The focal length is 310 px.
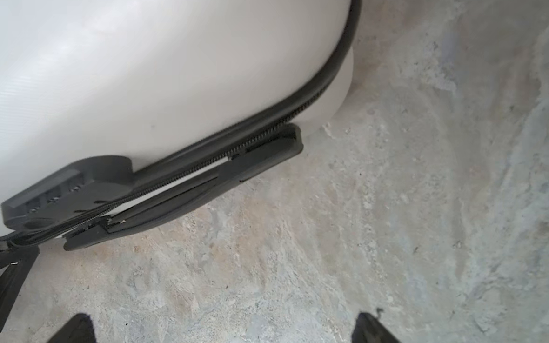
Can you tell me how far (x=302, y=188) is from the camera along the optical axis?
10.25 inches

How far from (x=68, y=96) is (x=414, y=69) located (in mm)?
224

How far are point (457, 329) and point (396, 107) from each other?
0.447ft

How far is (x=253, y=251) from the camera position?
10.71 inches

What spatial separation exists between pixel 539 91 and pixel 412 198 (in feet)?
0.29

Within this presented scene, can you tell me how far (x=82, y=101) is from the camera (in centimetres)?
9.0

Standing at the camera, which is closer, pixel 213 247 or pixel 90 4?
pixel 90 4

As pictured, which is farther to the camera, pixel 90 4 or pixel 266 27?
pixel 266 27

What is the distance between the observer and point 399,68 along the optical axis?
242 millimetres

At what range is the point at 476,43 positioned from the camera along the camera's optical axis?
8.96 inches

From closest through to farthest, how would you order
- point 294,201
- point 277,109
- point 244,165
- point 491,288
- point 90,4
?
point 90,4 < point 277,109 < point 244,165 < point 491,288 < point 294,201

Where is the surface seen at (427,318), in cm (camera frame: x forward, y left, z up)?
(22.9, -9.4, -8.7)

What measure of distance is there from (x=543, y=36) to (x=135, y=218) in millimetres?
282

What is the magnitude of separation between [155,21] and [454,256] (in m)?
0.22

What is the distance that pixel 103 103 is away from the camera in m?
0.09

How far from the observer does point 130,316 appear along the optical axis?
12.33 inches

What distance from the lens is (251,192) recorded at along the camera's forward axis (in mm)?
275

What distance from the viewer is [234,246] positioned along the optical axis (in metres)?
0.28

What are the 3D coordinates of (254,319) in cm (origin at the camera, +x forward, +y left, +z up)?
(26.8, 1.9, -11.4)

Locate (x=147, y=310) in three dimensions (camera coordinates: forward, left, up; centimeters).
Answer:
(30.7, 13.0, -13.2)

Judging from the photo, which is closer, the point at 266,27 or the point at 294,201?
the point at 266,27

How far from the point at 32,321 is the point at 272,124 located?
431 mm

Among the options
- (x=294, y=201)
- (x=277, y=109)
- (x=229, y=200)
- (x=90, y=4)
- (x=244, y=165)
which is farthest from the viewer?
(x=229, y=200)
